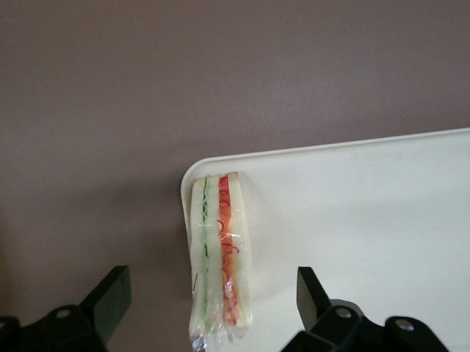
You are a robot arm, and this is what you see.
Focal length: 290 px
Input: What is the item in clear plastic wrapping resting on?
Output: The wrapped sandwich is on the tray, near its corner.
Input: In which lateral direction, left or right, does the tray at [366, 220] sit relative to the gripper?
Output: Right.
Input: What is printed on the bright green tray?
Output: The tray is white, with no visible print.
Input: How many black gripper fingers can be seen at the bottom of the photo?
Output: There are two black gripper fingers.
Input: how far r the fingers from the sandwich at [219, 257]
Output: About 0.075 metres.
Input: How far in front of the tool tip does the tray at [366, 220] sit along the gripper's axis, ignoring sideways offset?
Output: About 0.137 metres.
